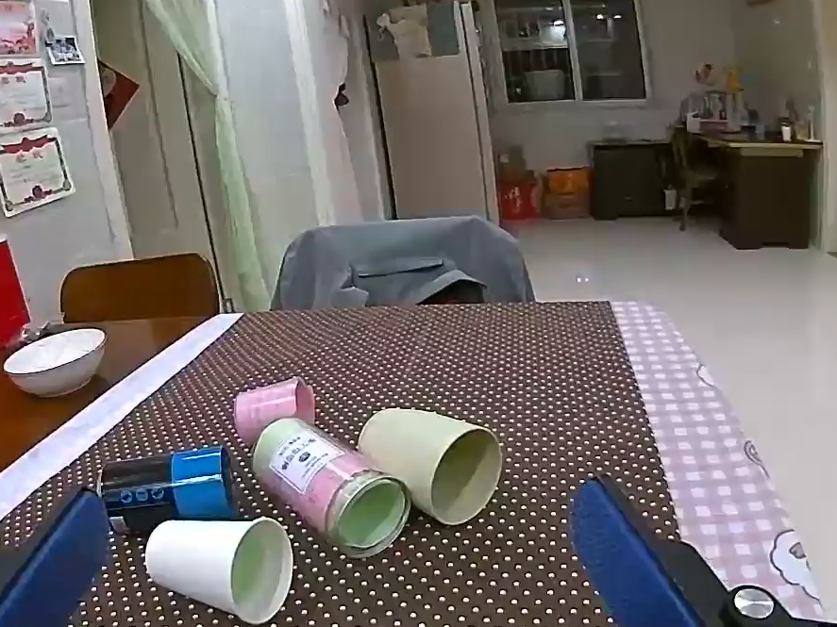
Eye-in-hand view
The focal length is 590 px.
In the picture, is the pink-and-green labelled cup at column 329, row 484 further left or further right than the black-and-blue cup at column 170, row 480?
right
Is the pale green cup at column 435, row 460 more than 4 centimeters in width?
yes
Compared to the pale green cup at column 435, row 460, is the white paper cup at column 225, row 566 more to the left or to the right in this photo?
left
